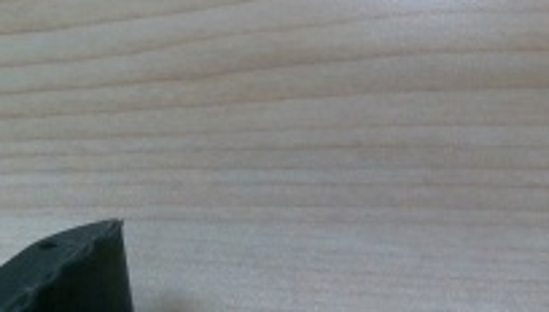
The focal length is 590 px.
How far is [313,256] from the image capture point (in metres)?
0.129

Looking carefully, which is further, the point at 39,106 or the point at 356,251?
the point at 39,106

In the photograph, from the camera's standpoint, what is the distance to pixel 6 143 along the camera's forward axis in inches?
6.26

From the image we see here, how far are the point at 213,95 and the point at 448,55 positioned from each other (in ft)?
0.200

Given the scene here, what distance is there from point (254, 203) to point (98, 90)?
0.180 feet

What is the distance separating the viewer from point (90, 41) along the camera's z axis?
0.171 meters

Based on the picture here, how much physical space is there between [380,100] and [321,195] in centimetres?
2.9

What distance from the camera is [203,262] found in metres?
0.133

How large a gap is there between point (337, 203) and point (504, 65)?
56mm

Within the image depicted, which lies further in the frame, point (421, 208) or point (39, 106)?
point (39, 106)

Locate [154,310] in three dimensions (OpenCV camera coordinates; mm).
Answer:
(-25, 34, 130)

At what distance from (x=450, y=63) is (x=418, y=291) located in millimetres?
61

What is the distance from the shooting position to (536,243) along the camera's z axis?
120 millimetres

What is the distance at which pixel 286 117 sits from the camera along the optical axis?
148mm

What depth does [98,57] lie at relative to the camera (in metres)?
0.168

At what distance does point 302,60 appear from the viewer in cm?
15.6

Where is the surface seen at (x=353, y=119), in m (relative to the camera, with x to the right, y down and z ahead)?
(0.020, -0.009, 0.144)

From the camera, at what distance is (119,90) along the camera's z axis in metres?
0.161

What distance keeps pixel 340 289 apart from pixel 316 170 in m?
0.030

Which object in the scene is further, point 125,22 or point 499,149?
point 125,22

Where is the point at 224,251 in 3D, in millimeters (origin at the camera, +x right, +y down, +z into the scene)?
(-11, 22, 133)
